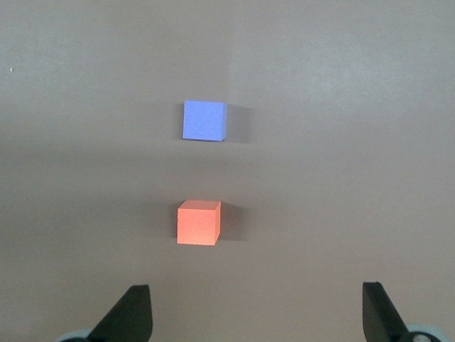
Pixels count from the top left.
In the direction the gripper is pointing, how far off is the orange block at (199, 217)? 16.5in ahead.
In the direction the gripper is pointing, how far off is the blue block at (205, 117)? 16.2in ahead.
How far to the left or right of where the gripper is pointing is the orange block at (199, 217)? Maybe 4.7in left.
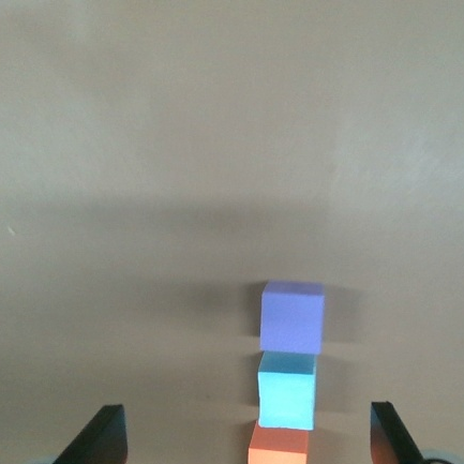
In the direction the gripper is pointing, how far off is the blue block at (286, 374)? 9.7in ahead.
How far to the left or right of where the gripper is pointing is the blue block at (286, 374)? Maybe 0.9in right.
